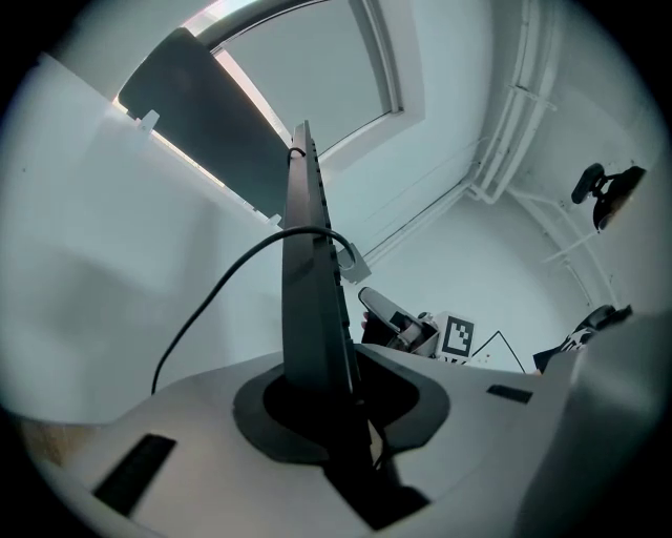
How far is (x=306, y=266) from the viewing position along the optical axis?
0.09 metres

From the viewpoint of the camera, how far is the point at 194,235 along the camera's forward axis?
224mm

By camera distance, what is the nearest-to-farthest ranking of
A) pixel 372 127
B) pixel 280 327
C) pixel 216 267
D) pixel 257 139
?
pixel 216 267
pixel 280 327
pixel 257 139
pixel 372 127

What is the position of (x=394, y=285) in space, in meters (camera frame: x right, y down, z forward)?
(0.677, 0.194, 1.772)

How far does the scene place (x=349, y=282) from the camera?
1578mm

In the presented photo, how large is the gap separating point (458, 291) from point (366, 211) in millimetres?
1410

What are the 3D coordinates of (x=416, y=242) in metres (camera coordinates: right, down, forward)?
(0.972, -0.320, 1.785)

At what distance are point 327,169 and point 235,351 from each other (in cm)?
83.3

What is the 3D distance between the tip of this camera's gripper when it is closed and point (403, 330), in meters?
0.14

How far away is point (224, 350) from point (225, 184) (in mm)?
499

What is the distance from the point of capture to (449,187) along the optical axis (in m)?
1.50

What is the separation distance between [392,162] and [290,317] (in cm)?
103.0

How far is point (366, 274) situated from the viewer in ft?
5.65

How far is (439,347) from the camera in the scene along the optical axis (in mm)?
176

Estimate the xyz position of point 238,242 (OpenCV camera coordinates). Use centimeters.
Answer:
(-23.6, -6.4, 34.7)

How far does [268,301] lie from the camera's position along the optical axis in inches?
12.37

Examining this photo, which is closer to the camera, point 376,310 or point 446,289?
point 376,310

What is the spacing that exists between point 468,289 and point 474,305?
7.46 inches

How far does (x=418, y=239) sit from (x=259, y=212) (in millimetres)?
1773

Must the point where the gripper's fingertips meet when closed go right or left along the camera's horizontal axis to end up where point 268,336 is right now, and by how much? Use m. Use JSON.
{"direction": "left", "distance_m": 0.125}

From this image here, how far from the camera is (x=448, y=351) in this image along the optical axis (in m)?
0.17

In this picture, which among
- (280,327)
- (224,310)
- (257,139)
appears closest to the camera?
(224,310)

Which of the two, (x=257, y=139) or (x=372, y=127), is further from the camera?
(x=372, y=127)

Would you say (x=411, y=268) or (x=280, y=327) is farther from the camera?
(x=411, y=268)

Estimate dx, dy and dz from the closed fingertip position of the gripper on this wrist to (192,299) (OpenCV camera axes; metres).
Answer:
(-0.195, -0.012, 0.054)

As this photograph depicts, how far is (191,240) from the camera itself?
0.696ft

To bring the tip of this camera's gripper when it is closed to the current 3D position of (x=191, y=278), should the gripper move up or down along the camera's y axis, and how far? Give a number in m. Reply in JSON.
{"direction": "up", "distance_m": 0.039}
